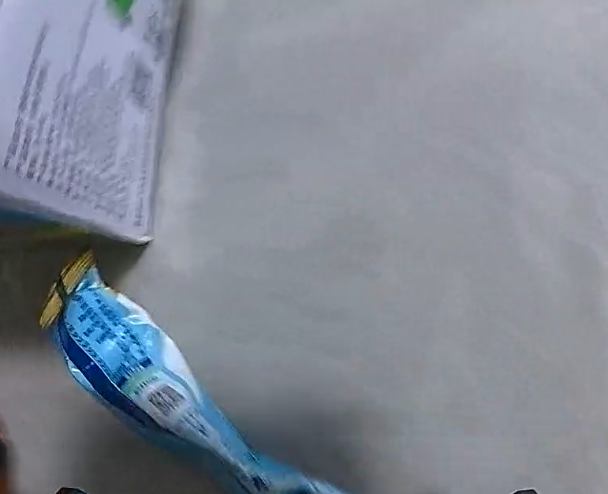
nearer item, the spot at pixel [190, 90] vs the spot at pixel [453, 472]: the spot at pixel [453, 472]
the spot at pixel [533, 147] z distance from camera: 18.1 cm
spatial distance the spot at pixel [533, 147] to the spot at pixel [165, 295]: 15.9 cm
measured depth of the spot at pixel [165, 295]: 18.4 cm
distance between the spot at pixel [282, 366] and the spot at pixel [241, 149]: 8.7 cm
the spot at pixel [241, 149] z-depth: 19.3 cm
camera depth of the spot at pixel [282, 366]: 17.4 cm
